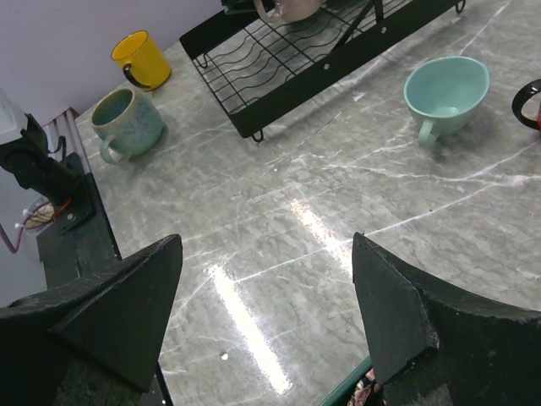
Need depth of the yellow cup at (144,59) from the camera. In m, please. Looks like 0.650 m.
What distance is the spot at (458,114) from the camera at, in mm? It's roughly 340 mm from the lens.
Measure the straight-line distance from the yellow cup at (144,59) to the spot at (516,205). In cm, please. Roughly 66.2 cm.
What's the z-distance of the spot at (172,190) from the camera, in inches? It's roughly 20.5 in from the lens.
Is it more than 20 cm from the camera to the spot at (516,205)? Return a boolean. True
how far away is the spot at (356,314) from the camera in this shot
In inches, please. I'd estimate 13.1 in.
